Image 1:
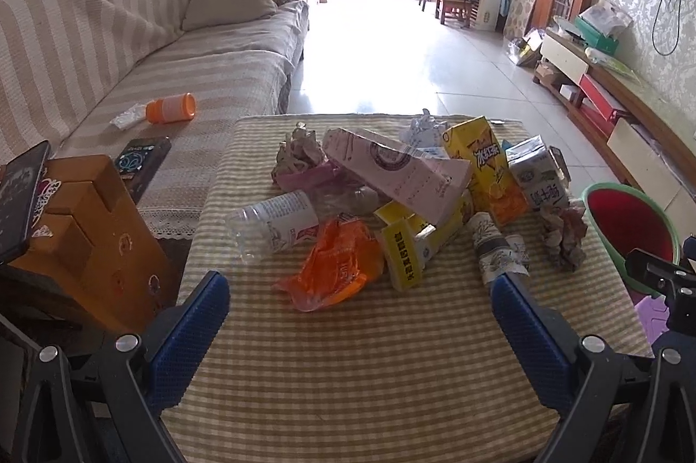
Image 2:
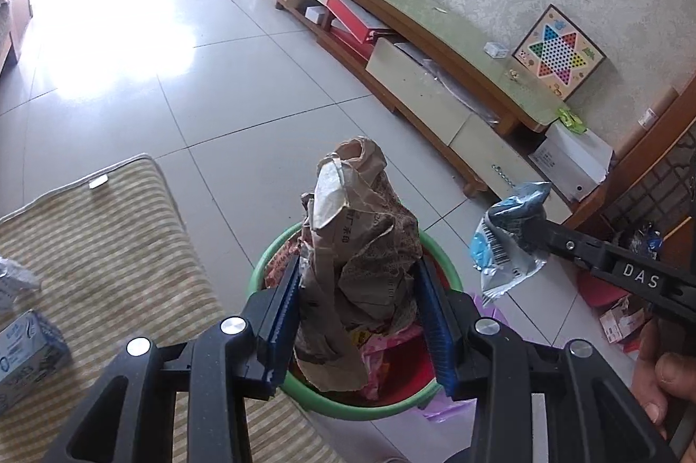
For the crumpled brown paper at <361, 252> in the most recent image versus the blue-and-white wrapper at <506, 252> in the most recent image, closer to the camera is the crumpled brown paper.
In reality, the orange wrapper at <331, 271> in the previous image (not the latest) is 98 millimeters wide.
